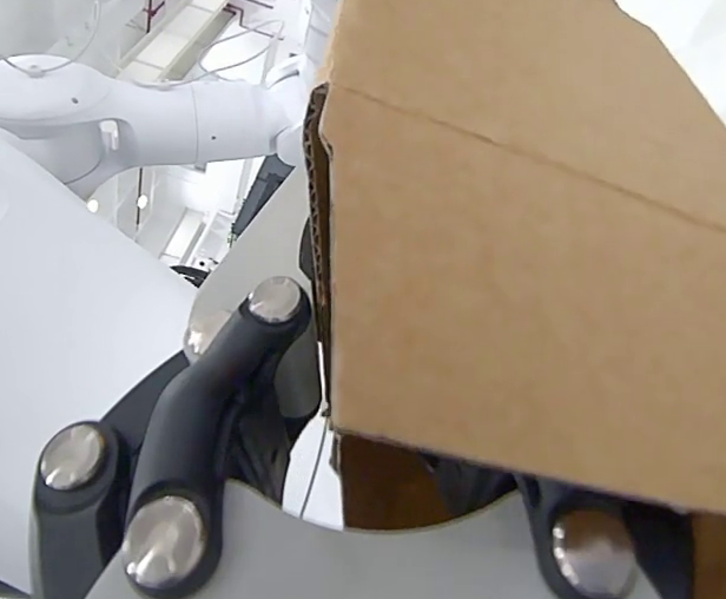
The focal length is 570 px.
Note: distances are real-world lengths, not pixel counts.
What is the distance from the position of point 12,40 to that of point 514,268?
5959mm

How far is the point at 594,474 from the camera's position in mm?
66

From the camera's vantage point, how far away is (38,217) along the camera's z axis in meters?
0.39

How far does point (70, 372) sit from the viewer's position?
0.36 m

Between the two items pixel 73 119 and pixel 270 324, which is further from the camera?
pixel 73 119

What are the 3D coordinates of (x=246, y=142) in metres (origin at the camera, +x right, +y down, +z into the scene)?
(-0.132, -0.167, 0.604)

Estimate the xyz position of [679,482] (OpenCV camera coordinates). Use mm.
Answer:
(36, 21, 69)

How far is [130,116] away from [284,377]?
537 millimetres

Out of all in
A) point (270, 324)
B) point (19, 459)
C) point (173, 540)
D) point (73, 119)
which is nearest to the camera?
point (173, 540)

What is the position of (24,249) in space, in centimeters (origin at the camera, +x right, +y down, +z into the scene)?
(-21.7, -3.1, 36.9)

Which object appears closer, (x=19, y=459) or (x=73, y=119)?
(x=19, y=459)

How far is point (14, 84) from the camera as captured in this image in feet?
1.65

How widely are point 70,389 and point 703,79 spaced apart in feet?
1.60

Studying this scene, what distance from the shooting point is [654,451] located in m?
0.07

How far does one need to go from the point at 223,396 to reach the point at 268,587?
1.00 inches

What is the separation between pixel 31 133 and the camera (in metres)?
0.52

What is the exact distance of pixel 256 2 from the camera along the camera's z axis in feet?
19.56

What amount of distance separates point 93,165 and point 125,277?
223 mm

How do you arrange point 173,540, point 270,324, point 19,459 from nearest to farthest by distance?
point 173,540
point 270,324
point 19,459

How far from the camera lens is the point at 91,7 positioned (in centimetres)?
523.6

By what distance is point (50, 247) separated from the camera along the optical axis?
0.38 metres

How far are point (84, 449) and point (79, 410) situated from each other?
308mm
